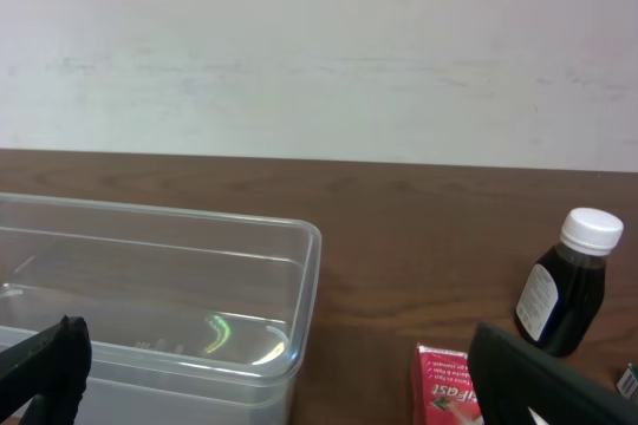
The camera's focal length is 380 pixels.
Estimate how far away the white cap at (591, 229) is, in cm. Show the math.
Physical size: about 3.1 cm
Opposite edges: (584, 253), (598, 210)
Apparent size = sqrt((598 - 584)^2 + (253 - 210)^2) = 45 px
Depth = focal length * physical size / apparent size = 380 * 3.1 / 45 = 26.2 cm
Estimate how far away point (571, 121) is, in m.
0.528
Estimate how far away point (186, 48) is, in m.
0.537
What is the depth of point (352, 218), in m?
0.461
